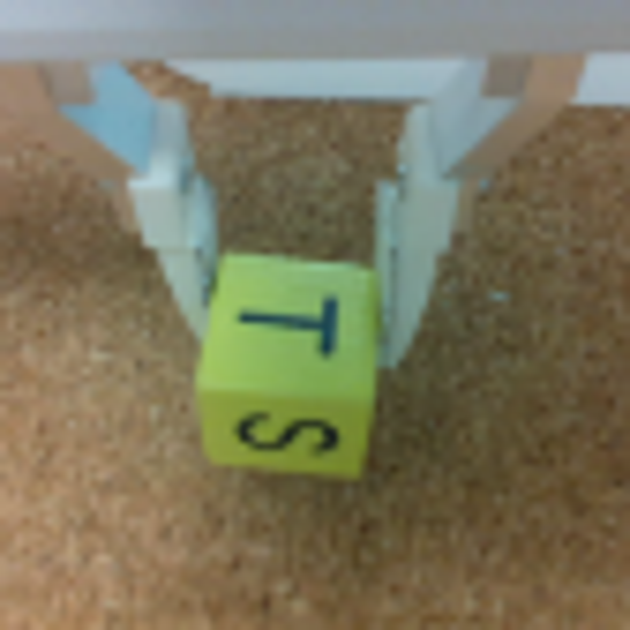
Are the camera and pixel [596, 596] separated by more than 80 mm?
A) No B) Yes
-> B) Yes
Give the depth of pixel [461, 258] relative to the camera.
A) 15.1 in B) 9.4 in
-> B) 9.4 in
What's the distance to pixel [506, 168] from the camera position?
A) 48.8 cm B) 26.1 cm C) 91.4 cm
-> B) 26.1 cm
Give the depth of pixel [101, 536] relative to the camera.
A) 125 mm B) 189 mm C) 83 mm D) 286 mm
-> B) 189 mm
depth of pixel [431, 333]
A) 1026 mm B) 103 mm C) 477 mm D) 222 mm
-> D) 222 mm
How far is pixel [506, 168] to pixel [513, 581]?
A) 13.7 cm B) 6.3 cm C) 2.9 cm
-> A) 13.7 cm
